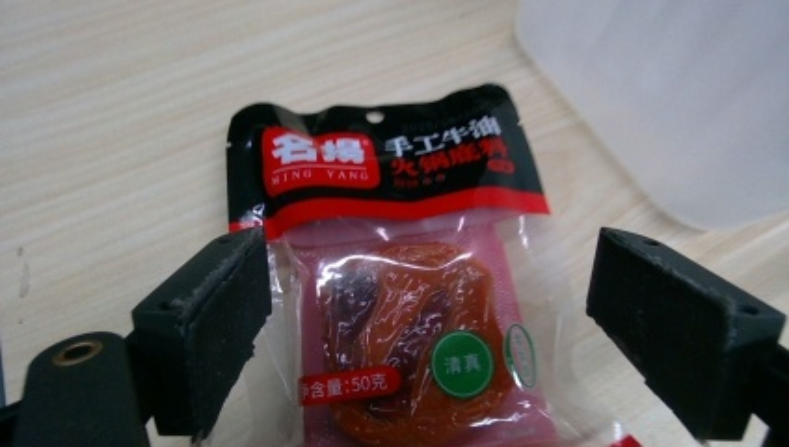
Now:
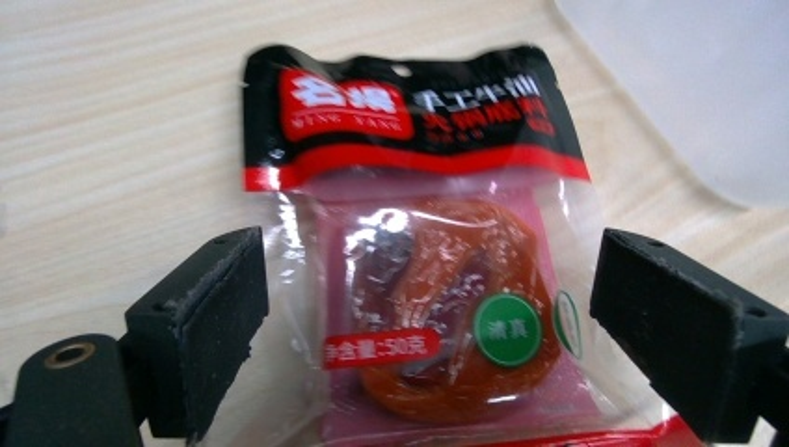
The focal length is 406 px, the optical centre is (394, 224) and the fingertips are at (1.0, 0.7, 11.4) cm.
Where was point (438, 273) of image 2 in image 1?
[400, 314]
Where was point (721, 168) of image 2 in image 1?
[679, 192]
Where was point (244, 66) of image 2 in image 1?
[229, 126]
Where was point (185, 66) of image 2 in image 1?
[180, 126]
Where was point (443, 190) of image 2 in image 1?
[408, 234]
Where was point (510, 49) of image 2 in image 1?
[475, 88]
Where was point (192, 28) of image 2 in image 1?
[186, 91]
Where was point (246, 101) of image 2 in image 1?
[230, 160]
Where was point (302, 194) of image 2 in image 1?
[280, 243]
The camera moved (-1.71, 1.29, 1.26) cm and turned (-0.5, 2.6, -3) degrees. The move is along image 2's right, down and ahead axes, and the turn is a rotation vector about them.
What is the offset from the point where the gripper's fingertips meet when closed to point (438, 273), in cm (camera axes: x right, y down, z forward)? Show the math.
In image 1: (400, 314)
Lens distortion: small
With the camera's turn undone = (400, 314) rotated by (0.5, -2.6, 3) degrees = (377, 310)
Parallax in x = 377 − 438 = -61 px
Pixels from centre = 377 − 394 = -17 px
Depth = (focal length × move right − pixels from centre × move ahead) / parallax = (406 × (-1.71) − (-17) × 1.26) / (-61) = (-694.26 − (-21.42)) / (-61) = -672.84 / (-61) = 11.0 cm
Right of the camera = (x − centre x) × depth / focal length = (438 − 394) × 11.0 / 406 = 1.2 cm
Down from the camera = (y − centre y) × depth / focal length = (273 − 224) × 11.0 / 406 = 1.3 cm
From the fingertips = (right, down, depth) − fingertips = (1.2, 1.3, 11.0) − (1.0, 0.7, 11.4) = (0.2, 0.6, -0.4) cm
Between the fingers? yes
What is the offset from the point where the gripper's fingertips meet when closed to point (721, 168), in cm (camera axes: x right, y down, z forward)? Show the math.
In image 1: (679, 192)
Lens distortion: small
With the camera's turn undone = (679, 192) rotated by (0.5, -2.6, 3) degrees = (654, 203)
Parallax in x = 654 − 721 = -67 px
Pixels from centre = 654 − 394 = 260 px
Depth = (focal length × move right − pixels from centre × move ahead) / parallax = (406 × (-1.71) − 260 × 1.26) / (-67) = (-694.26 − 327.6) / (-67) = -1021.86 / (-67) = 15.3 cm
Right of the camera ≈ 12.5 cm
Down from the camera ≈ -2.1 cm
From the fingertips = (right, down, depth) − fingertips = (12.5, -2.1, 15.3) − (1.0, 0.7, 11.4) = (11.5, -2.8, 3.9) cm
Between the fingers? no
